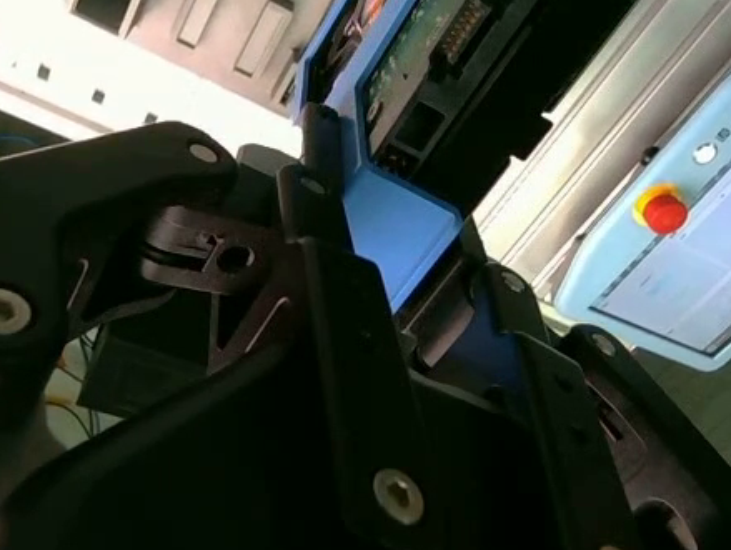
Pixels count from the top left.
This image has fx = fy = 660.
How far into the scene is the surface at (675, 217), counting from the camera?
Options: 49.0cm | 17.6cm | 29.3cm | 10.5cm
49.0cm
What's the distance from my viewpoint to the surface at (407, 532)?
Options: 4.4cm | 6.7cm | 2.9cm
6.7cm
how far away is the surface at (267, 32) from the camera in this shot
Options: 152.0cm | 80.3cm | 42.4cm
42.4cm
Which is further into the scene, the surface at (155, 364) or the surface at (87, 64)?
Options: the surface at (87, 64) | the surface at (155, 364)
the surface at (155, 364)
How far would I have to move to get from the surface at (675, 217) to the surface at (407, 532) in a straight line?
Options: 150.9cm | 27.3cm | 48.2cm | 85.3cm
48.2cm
